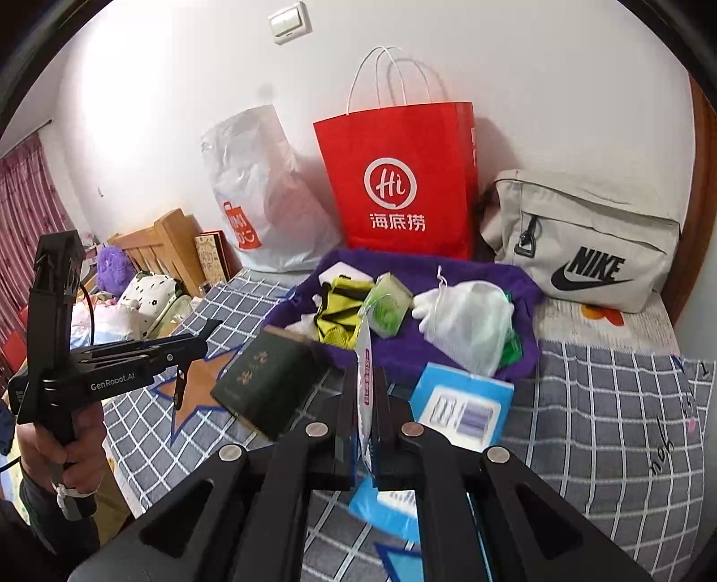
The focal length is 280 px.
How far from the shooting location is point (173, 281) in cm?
107.9

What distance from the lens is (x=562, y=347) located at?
28.9 centimetres

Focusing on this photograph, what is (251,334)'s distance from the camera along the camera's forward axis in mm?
428

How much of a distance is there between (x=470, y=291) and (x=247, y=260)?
470 millimetres

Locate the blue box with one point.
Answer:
[461,411]

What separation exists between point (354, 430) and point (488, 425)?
6.76 inches

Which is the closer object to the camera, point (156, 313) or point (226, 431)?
point (226, 431)

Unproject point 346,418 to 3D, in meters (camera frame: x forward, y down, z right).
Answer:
(0.080, 0.035, -0.006)

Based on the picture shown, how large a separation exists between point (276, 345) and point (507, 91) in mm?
516

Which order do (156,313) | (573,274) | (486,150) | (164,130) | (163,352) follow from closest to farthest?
(163,352) → (573,274) → (486,150) → (164,130) → (156,313)

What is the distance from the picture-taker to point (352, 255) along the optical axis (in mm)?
482

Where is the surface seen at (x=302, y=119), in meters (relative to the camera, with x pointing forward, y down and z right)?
(0.475, -0.389, -0.131)

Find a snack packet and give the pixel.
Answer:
(365, 393)

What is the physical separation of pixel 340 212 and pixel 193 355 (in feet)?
1.191

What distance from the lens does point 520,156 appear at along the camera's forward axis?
36.7cm

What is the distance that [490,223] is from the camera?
38.6 cm

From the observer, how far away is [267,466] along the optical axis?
61mm

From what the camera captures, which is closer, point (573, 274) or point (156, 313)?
point (573, 274)

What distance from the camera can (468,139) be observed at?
328mm
